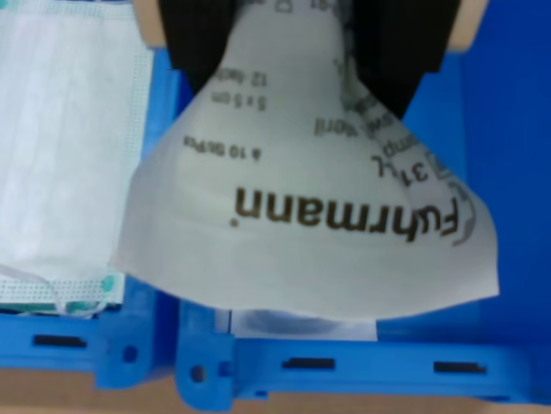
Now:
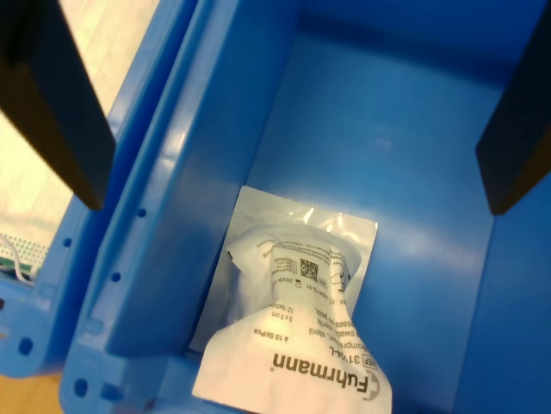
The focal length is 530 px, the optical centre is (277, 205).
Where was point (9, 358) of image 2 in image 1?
[116, 371]
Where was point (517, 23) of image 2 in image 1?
out of view
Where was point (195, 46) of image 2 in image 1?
hidden
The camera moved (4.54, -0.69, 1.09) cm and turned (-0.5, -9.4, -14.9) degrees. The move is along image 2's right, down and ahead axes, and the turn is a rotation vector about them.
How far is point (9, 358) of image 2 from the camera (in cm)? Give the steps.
Match in image 1: (116, 371)
Lens distortion: small
With the camera's turn undone = (116, 371) rotated by (0.5, 9.4, 14.9) degrees = (172, 325)
Parallax in x = 172 - 9 = 163 px
Pixels from centre = 172 - 277 = -105 px
Depth = (focal length * move right - pixels from centre * move ahead) / parallax = (530 * 4.54 - (-105) * 1.09) / 163 = (2406.2 - (-114.45)) / 163 = 2520.65 / 163 = 15.5 cm
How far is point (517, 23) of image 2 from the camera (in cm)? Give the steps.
Match in image 1: out of view, so can't triangulate
Depth ~ 24.7 cm
